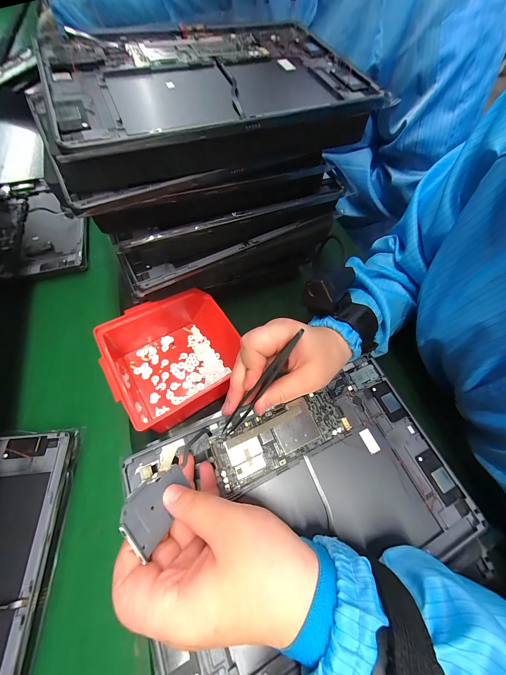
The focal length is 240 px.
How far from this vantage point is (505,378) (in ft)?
0.621

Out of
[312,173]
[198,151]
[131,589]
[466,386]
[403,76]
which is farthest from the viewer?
[403,76]

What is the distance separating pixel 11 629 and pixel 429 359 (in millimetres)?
436

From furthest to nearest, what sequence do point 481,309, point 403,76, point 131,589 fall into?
point 403,76 > point 481,309 > point 131,589

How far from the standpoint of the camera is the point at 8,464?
0.233 meters

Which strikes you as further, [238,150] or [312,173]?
[312,173]

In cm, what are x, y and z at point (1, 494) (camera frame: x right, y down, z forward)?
(-23.4, 14.6, 22.3)

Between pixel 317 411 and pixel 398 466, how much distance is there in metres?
0.083

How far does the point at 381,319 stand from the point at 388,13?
0.354 meters

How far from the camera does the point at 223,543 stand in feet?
0.428

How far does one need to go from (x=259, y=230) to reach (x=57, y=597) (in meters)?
0.395

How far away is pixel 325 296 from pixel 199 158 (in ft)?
0.501

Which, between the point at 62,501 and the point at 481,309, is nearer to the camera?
the point at 481,309

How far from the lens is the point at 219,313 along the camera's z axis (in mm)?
302

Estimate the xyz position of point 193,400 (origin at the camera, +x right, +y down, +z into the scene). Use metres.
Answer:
(-0.056, 0.058, 0.223)

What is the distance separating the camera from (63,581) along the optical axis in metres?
0.213

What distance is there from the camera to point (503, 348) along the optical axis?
0.180 meters

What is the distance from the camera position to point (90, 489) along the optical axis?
0.256 meters

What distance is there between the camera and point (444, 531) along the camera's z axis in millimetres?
193

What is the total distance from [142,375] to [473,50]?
1.720 feet

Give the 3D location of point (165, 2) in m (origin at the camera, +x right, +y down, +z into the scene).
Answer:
(-0.154, -0.586, 0.417)

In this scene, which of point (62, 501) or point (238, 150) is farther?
point (62, 501)

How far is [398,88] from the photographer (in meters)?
0.303
